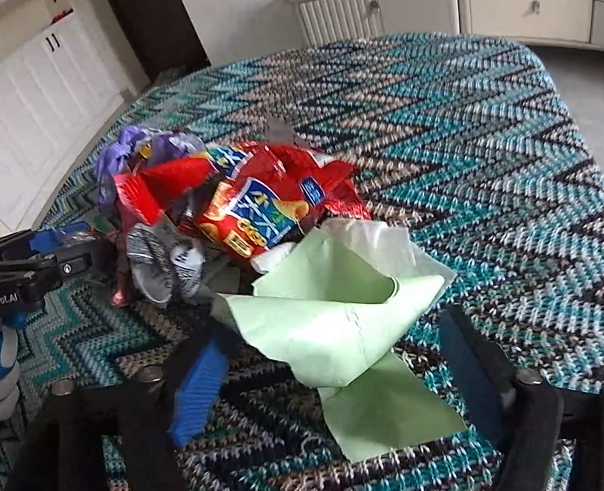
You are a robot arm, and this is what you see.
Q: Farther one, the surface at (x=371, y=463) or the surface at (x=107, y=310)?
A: surface at (x=107, y=310)
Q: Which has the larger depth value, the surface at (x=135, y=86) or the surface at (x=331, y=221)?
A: surface at (x=135, y=86)
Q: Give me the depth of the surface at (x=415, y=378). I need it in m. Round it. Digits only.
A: 0.12
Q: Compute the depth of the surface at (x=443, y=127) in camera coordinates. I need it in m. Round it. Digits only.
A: 0.20
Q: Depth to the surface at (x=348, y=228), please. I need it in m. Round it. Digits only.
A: 0.14
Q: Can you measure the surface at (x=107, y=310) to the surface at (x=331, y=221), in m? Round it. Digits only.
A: 0.18
